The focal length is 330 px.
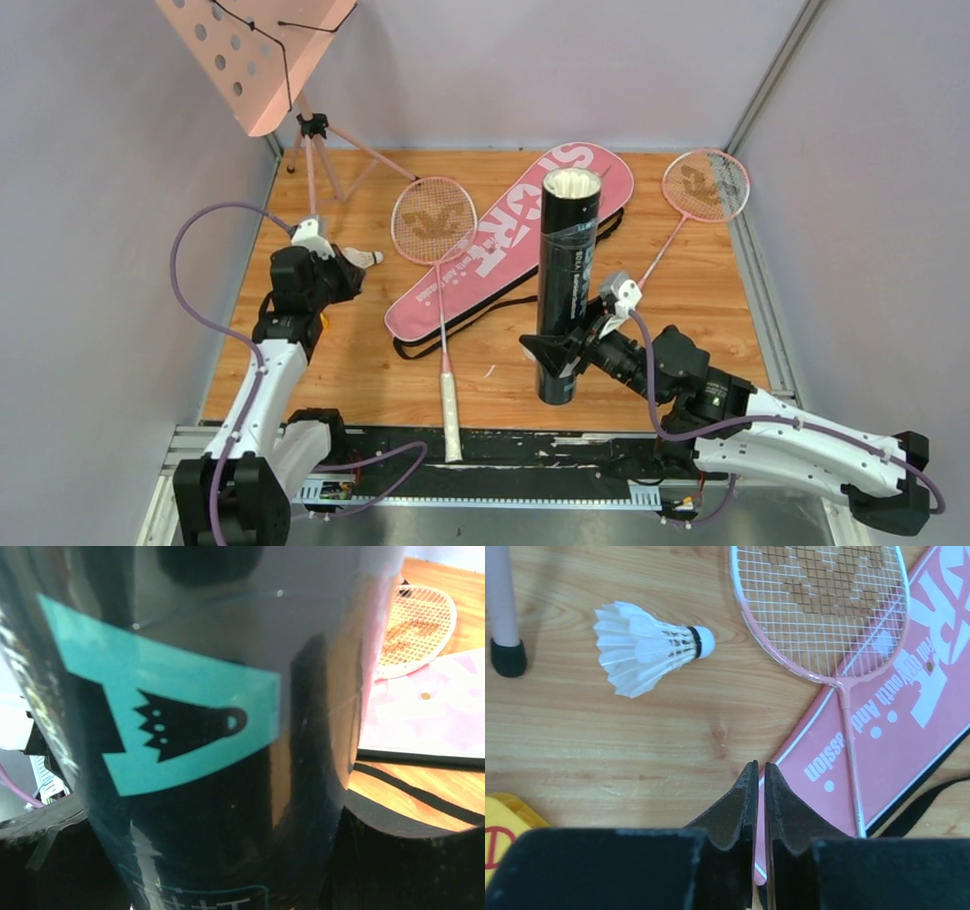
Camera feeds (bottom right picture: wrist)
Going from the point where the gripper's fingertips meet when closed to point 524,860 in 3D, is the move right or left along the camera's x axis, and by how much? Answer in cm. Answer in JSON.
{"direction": "left", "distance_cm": 3.6}

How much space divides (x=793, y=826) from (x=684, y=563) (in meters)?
0.283

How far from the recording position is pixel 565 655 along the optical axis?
0.259 metres

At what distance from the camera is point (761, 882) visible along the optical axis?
0.309 feet

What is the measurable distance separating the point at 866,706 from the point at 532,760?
0.283 meters

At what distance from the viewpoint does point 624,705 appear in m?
0.265

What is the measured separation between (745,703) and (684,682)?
2.19 inches

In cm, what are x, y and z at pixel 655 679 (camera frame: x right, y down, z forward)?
(-5.3, -3.6, 25.1)

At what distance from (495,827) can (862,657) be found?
0.317 m

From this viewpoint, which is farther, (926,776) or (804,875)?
(926,776)

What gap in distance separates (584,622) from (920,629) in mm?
338

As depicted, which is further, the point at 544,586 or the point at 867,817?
the point at 867,817

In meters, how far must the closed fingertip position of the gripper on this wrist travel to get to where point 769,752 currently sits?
0.145

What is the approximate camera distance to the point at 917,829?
324 millimetres

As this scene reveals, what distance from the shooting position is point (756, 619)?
0.956 feet

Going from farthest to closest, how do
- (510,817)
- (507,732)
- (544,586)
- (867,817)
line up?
(867,817) > (544,586) > (507,732) > (510,817)

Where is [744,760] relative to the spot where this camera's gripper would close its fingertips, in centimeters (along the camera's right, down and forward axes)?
(-0.1, 0.9, 13.6)

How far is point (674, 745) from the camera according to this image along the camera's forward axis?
27.1cm

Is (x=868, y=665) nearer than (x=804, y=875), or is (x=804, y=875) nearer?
(x=804, y=875)

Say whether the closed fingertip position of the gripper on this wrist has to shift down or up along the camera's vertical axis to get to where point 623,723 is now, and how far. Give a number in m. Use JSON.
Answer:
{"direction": "up", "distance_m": 0.022}

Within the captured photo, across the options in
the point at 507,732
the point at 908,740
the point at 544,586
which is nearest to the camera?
the point at 507,732

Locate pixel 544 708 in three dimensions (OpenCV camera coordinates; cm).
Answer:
(-13.0, -1.4, 25.0)

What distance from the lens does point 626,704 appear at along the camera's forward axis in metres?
0.265

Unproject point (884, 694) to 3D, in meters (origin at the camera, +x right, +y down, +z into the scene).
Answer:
(0.159, -0.033, 0.315)

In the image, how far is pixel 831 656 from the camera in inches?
12.13

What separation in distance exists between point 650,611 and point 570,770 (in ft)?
0.462

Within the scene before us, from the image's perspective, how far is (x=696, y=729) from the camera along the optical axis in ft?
0.910
